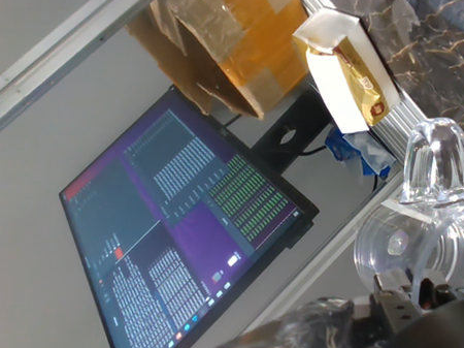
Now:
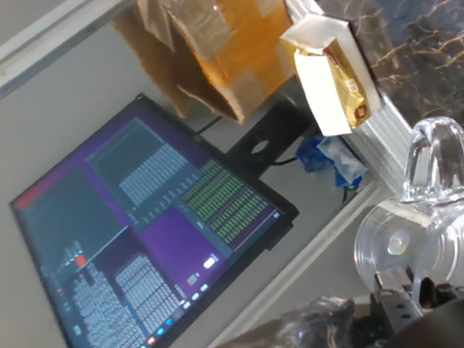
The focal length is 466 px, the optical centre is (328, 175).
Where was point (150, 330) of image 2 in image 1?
[178, 326]
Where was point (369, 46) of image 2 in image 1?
[383, 43]
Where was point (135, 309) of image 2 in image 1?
[165, 303]
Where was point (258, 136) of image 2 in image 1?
[285, 126]
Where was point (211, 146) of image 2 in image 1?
[237, 140]
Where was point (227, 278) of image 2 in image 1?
[249, 276]
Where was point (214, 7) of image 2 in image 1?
[223, 8]
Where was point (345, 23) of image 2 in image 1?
[356, 19]
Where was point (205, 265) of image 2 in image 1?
[229, 263]
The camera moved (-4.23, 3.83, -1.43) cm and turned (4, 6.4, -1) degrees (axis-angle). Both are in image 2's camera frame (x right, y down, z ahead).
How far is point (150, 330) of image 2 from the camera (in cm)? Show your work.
Match in image 1: (178, 326)
Lens distortion: small
Corrected for the turn = (178, 326) rotated by (-4, -6.4, 1) degrees = (110, 367)
Disparity in x = 110 - 150 = -40 px
Pixels from centre = 110 - 328 = -218 px
Depth = (focal length * move right - pixels from centre * move ahead) / disparity = (466 * (-4.23) - (-218) * (-1.43)) / (-40) = (-1971.18 - 311.74) / (-40) = -2282.92 / (-40) = 57.1 cm
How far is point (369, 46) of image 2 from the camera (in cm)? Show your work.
Match in image 1: (383, 43)
Lens distortion: small
Corrected for the turn = (383, 43) rotated by (-4, -6.4, 1) degrees = (332, 79)
Disparity in x = 332 - 369 = -37 px
Pixels from centre = 332 - 328 = 4 px
Depth = (focal length * move right - pixels from centre * move ahead) / disparity = (466 * (-4.23) - 4 * (-1.43)) / (-37) = (-1971.18 - (-5.72)) / (-37) = -1965.46 / (-37) = 53.1 cm
